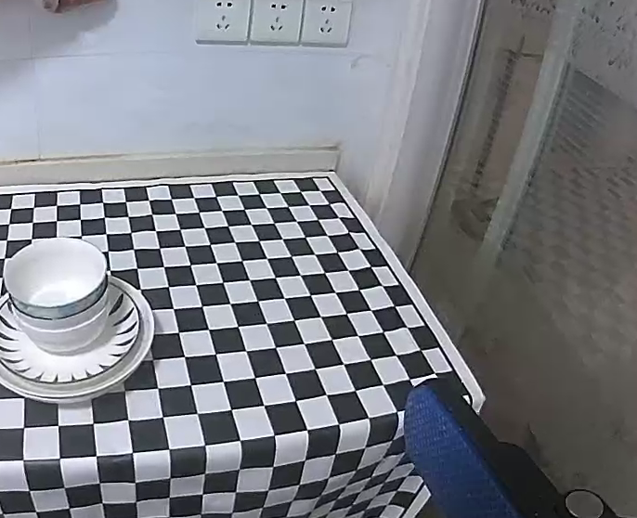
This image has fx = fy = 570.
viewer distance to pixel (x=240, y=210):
1.020 m
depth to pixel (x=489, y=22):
0.854 m
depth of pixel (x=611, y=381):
0.711 m
